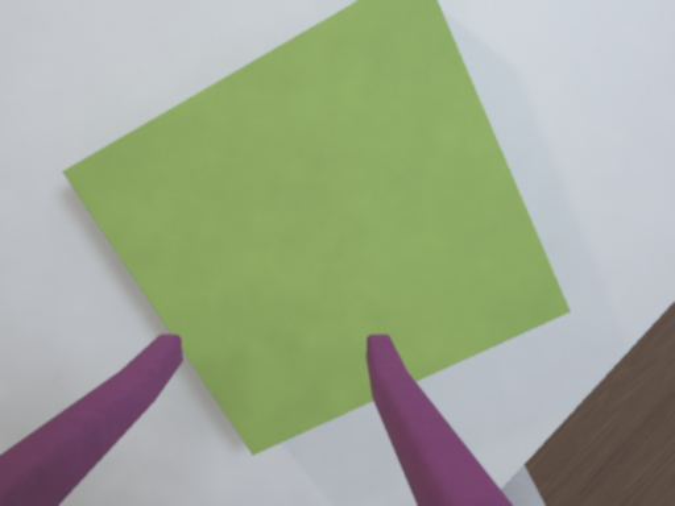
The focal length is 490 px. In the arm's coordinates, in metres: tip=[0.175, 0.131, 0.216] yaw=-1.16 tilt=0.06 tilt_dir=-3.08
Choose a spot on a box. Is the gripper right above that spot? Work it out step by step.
Box: pixel (326, 219)
Where the gripper would land: (306, 238)
Gap right in the image ≈ 0.010 m
Gap up in the image ≈ 0.011 m
Image right, in the arm's axes = (cos(yaw), sin(yaw)) = (cos(-1.16), sin(-1.16)) = (0.399, -0.917)
Image up, in the arm's axes = (-sin(yaw), cos(yaw)) = (0.917, 0.399)
Move = gap right · image right + gap up · image up = 0.010 · (0.399, -0.917) + 0.011 · (0.917, 0.399) = (0.014, -0.005) m
Target = tip + move = (0.175, 0.131) + (0.014, -0.005) = (0.189, 0.126) m
Distance to move = √(0.014² + (-0.005)²) = 0.015 m
Lined up (within 0.02 m)? 0.015 < 0.02, so yes
